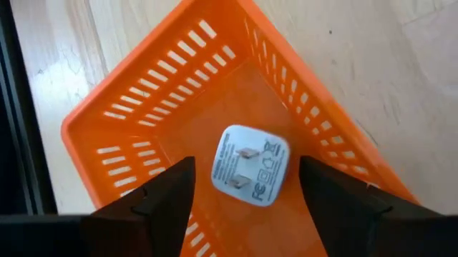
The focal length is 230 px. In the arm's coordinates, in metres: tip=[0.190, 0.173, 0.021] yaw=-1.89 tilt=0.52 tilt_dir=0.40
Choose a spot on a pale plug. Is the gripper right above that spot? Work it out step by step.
Pale plug: pixel (249, 164)
Spot straight below the gripper: (250, 166)
Gap right in the image ≈ 0.001 m
Gap up in the image ≈ 0.001 m
Image right, in the arm's axes = (cos(yaw), sin(yaw)) = (cos(-1.89), sin(-1.89)) = (-0.314, -0.949)
Image up, in the arm's axes = (-sin(yaw), cos(yaw)) = (0.949, -0.314)
Move = gap right × image right + gap up × image up = 0.001 × (-0.314, -0.949) + 0.001 × (0.949, -0.314) = (0.001, -0.001) m
Goal = tip + move = (0.190, 0.173) + (0.001, -0.001) = (0.191, 0.172) m
Distance to move = √(0.001² + (-0.001)²) = 0.001 m
Lined up (within 0.02 m)? 0.001 < 0.02, so yes
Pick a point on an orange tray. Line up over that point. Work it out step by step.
Orange tray: pixel (136, 107)
Spot straight below the gripper: (250, 166)
Gap right in the image ≈ -0.068 m
Gap up in the image ≈ 0.030 m
Image right, in the arm's axes = (cos(yaw), sin(yaw)) = (cos(-1.89), sin(-1.89)) = (-0.314, -0.949)
Image up, in the arm's axes = (-sin(yaw), cos(yaw)) = (0.949, -0.314)
Move = gap right × image right + gap up × image up = -0.068 × (-0.314, -0.949) + 0.030 × (0.949, -0.314) = (0.050, 0.055) m
Goal = tip + move = (0.190, 0.173) + (0.050, 0.055) = (0.240, 0.228) m
Distance to move = √(0.050² + 0.055²) = 0.074 m
Lined up before moving (within 0.02 m)? 0.074 ≥ 0.02, so no
